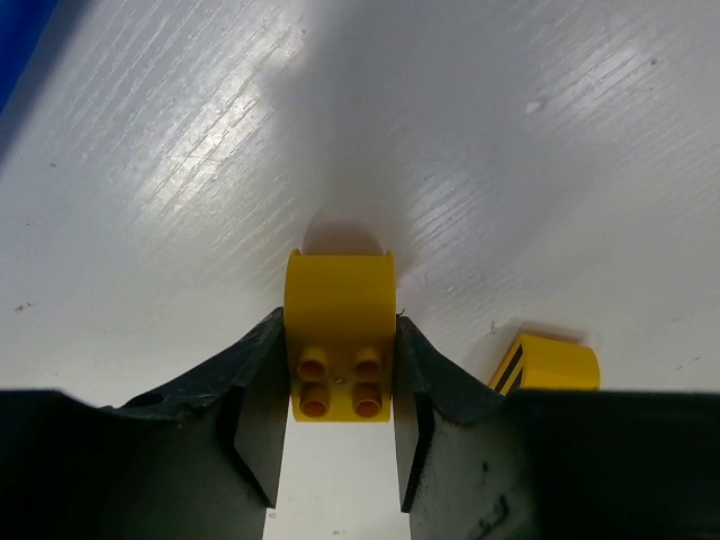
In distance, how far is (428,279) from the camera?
16.0 centimetres

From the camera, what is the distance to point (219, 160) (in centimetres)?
13.5

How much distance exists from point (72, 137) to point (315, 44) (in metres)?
0.077

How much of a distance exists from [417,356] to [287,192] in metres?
0.069

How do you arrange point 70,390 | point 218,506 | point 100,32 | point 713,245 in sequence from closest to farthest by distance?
point 218,506
point 100,32
point 713,245
point 70,390

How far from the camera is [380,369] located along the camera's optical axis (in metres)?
0.134

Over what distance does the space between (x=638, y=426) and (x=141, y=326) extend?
17.1cm

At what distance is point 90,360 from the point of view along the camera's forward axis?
17.6 centimetres

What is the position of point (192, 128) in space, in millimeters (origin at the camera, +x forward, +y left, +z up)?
(130, 49, 43)

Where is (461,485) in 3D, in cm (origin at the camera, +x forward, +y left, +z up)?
(5.5, -1.3, -2.7)

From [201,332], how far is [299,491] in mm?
110

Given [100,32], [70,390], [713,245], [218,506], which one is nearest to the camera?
[218,506]

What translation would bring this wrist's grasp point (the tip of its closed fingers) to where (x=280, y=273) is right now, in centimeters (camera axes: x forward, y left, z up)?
(0.7, 2.2, 1.7)

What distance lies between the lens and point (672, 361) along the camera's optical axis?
18.5cm

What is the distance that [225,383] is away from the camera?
0.085m

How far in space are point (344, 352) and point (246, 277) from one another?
4.8cm

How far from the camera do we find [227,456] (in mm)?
73

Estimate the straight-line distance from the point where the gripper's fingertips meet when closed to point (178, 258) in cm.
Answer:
6.1

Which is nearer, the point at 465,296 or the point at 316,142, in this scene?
the point at 316,142

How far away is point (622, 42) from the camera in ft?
0.395

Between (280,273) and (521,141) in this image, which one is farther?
(280,273)

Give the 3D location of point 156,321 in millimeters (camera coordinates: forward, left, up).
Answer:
(166, 77, -18)

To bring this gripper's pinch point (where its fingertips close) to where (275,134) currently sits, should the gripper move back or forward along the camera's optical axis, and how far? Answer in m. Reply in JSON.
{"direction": "back", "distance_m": 0.018}

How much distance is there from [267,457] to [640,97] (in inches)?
5.64

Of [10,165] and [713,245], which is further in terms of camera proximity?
[713,245]

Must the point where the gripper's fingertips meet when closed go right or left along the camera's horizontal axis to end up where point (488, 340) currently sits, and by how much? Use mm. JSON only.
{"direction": "right", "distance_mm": 57}

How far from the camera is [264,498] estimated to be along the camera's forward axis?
101 mm
